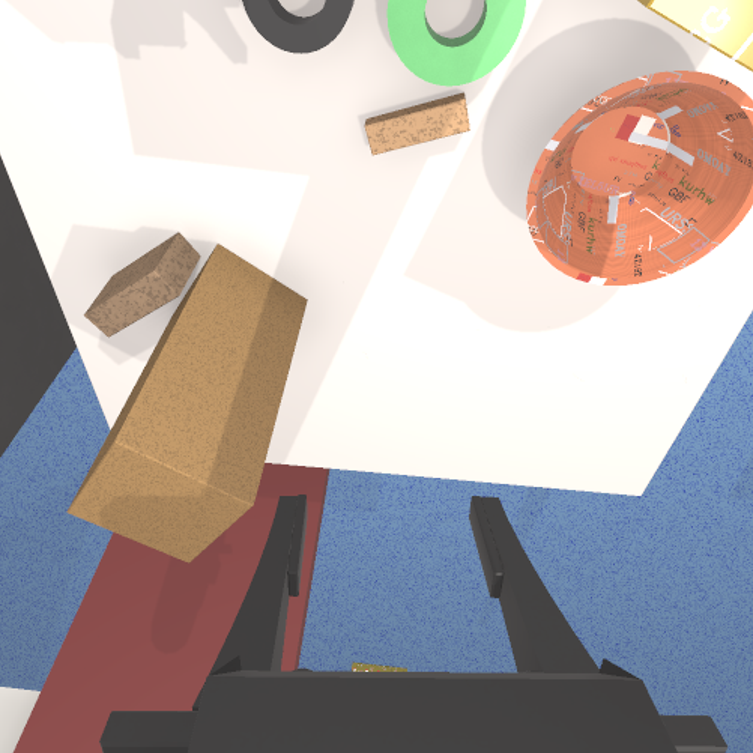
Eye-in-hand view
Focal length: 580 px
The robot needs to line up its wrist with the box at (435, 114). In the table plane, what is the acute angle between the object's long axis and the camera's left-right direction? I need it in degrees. 15
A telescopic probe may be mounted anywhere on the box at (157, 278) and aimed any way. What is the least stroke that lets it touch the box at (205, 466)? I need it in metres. 0.005
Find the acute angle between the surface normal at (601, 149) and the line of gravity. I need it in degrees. 0
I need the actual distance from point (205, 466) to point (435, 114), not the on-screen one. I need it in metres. 0.243
